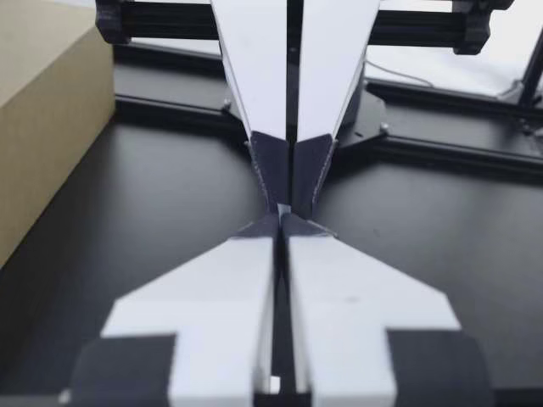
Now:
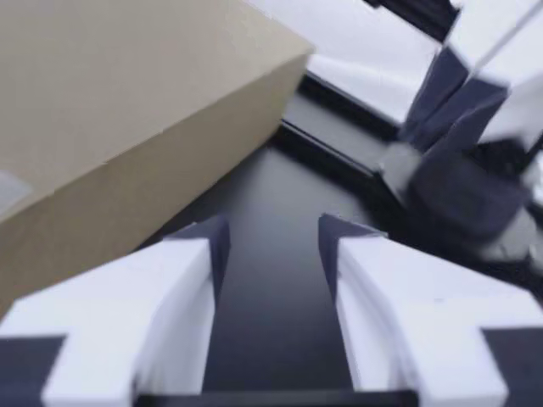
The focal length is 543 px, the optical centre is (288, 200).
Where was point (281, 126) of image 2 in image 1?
[117, 101]
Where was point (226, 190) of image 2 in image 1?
[84, 179]
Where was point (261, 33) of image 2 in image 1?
[49, 20]
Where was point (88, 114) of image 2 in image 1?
out of view
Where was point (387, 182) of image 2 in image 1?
[234, 113]
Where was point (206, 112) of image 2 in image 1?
[13, 111]
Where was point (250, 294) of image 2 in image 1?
[137, 259]
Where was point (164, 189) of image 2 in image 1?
[9, 199]
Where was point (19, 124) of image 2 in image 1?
out of view
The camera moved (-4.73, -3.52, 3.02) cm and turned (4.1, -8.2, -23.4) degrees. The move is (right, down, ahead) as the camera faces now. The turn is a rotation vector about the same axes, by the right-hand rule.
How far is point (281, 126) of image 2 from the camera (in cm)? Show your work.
Match in image 1: (117, 101)
Lens distortion: small
Without the rotation = (117, 101) rotated by (-4.1, 8.2, 23.4) degrees = (242, 100)
Parallax in x = 242 - 281 = -39 px
Pixels from centre = 242 - 288 = -46 px
Depth = (focal length * move right - pixels from centre * move ahead) / parallax = (543 * (-4.73) - (-46) * 3.02) / (-39) = (-2568.39 - (-138.92)) / (-39) = -2429.47 / (-39) = 62.3 cm
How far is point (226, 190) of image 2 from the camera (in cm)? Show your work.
Match in image 1: (84, 179)
Lens distortion: small
Without the rotation = (84, 179) rotated by (-4.1, 8.2, 23.4) degrees = (183, 156)
Parallax in x = 183 - 226 = -43 px
Pixels from centre = 183 - 288 = -105 px
Depth = (focal length * move right - pixels from centre * move ahead) / parallax = (543 * (-4.73) - (-105) * 3.02) / (-43) = (-2568.39 - (-317.1)) / (-43) = -2251.29 / (-43) = 52.4 cm
